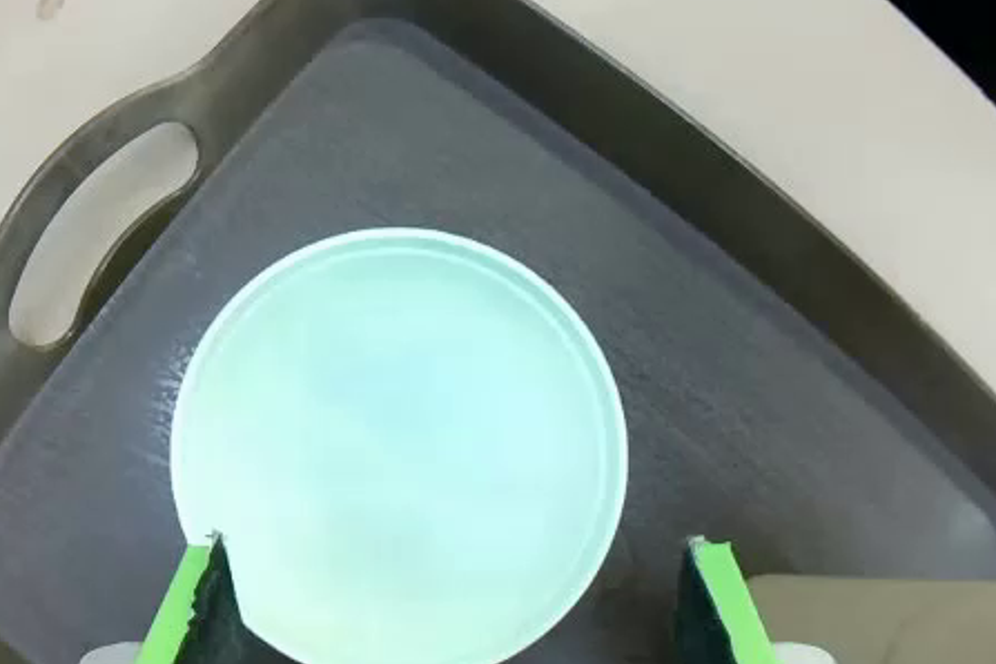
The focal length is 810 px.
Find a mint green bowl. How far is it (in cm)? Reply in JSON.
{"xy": [408, 560], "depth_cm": 19.6}
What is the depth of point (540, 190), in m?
0.265
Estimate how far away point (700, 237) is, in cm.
27.2
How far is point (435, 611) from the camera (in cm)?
19.0
